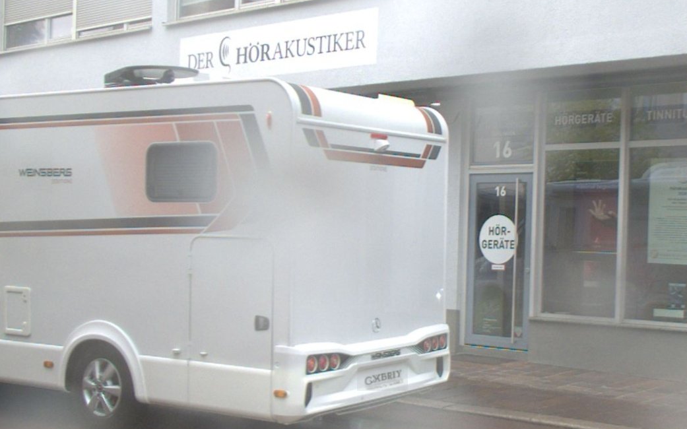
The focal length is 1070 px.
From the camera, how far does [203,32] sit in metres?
16.2

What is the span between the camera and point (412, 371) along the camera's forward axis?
809cm

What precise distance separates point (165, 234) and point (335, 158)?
5.20 feet

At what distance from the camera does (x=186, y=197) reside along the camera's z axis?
8067 mm

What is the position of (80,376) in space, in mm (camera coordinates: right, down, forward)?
(-2107, 1243, 8694)

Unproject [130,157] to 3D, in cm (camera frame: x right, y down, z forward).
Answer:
(-164, -42, 839)

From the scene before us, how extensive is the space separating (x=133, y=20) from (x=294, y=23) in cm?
388

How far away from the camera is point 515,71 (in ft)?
40.8

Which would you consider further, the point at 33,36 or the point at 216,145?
the point at 33,36

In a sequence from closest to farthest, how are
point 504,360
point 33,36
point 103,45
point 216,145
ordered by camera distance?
point 216,145
point 504,360
point 103,45
point 33,36

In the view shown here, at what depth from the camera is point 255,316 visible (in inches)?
302

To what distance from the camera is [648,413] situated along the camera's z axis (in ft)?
32.1

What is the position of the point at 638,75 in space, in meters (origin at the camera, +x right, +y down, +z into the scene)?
(3.31, -1.49, 11.84)

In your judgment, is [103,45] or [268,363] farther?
[103,45]

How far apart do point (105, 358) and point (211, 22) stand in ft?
27.2

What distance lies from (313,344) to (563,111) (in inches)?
311

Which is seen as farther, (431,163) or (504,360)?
(504,360)

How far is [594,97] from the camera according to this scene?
45.7 feet

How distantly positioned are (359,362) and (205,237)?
156cm

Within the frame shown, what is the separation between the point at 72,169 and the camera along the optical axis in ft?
28.5

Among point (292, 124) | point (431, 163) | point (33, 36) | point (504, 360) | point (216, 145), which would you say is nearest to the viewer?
point (292, 124)

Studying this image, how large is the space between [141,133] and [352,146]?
179cm

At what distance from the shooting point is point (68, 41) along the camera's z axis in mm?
18816
